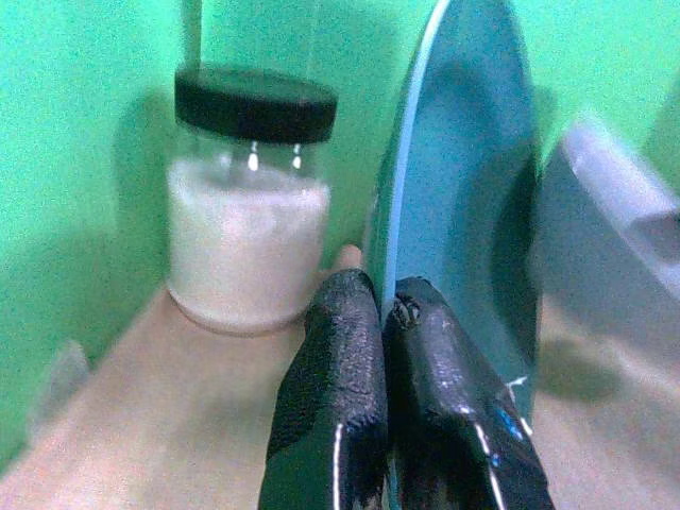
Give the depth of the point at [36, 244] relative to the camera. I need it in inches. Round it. 8
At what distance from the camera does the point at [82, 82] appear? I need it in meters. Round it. 0.21
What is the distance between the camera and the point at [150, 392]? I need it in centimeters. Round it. 24
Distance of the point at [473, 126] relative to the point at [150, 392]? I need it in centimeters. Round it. 22
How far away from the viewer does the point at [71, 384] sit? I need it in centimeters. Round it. 23
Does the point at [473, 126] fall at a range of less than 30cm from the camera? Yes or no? Yes.
